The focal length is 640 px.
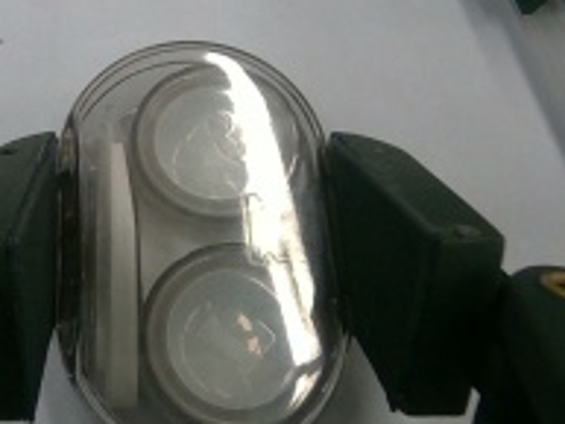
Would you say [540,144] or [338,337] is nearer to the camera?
[338,337]

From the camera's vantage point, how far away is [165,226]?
0.082 m

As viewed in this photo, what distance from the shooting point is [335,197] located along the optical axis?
92 mm

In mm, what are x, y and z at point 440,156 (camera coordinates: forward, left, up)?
(122, -27, 10)

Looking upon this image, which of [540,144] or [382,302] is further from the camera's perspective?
[540,144]

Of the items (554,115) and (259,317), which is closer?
(259,317)

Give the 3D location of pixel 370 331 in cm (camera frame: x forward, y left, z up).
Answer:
(8.4, -1.0, -1.5)

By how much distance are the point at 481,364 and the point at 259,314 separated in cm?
2.5

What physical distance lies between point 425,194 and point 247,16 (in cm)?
6.1

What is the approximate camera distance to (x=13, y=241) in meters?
0.063

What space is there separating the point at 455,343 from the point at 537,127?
6.7cm

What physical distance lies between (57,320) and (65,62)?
53 mm

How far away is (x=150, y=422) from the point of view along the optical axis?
7.9 cm

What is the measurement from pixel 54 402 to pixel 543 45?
11.2cm

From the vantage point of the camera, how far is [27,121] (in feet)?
0.352

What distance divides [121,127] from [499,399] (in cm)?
5.6

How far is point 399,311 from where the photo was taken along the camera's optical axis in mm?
76

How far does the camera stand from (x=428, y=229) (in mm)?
71

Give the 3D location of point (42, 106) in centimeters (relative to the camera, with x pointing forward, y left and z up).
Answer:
(10.9, 4.3, 1.9)

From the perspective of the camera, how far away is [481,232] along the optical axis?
0.236 feet

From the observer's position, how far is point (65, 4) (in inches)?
4.59
